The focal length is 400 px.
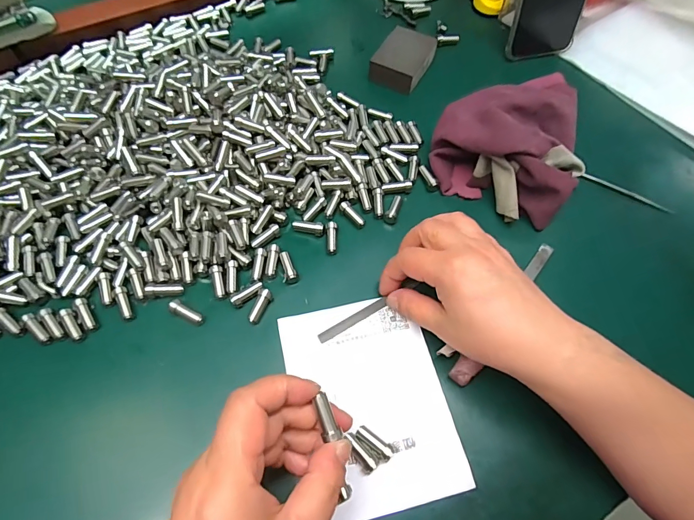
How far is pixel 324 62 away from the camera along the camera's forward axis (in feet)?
1.43

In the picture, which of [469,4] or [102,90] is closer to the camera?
[102,90]

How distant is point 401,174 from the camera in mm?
365

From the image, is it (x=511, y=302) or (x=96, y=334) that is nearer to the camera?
(x=511, y=302)

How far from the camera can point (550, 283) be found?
1.310 ft

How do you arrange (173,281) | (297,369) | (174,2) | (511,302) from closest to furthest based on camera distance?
(511,302) < (297,369) < (173,281) < (174,2)

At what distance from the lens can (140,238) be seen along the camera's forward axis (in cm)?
33.4

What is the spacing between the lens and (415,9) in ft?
1.56

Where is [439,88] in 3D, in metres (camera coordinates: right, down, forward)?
(0.103, -0.192, 0.446)

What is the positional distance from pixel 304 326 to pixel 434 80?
32.0 cm

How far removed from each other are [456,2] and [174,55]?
0.34 m

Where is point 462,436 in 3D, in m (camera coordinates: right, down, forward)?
(0.077, 0.119, 0.268)

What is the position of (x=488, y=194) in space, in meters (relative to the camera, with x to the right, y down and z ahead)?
(0.127, -0.059, 0.357)

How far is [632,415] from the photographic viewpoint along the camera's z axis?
217 mm

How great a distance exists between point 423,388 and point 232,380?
0.454ft

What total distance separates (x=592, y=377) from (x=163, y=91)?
404 millimetres

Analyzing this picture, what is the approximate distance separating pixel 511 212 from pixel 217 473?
290 mm

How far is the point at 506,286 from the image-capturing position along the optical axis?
0.796ft

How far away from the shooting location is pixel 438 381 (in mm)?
284

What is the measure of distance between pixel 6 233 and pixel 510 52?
51.7 cm

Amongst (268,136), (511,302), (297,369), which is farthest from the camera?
(268,136)

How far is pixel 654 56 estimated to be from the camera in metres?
0.43

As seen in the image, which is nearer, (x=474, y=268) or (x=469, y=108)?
(x=474, y=268)
